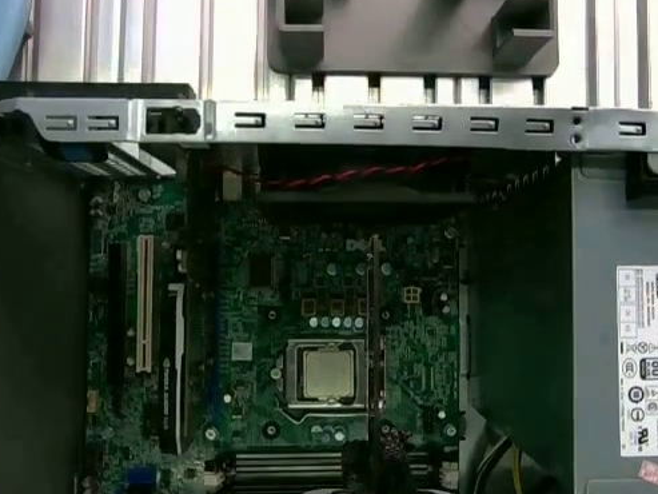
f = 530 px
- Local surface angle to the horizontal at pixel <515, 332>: 89°
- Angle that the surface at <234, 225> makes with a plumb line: 87°
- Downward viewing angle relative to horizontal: 86°
